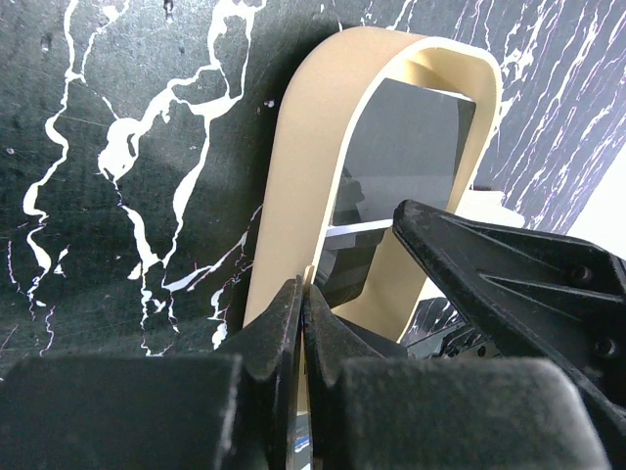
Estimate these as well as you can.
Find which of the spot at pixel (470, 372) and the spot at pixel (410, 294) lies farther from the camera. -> spot at pixel (410, 294)
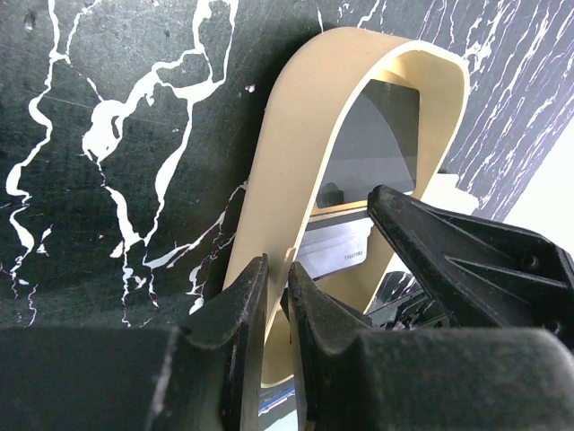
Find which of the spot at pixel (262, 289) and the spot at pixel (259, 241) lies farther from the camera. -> spot at pixel (259, 241)
